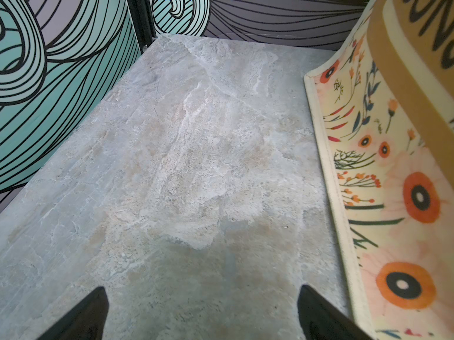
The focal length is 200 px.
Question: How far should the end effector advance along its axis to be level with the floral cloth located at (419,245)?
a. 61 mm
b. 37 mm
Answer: b

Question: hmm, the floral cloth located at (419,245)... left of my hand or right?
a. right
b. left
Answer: a

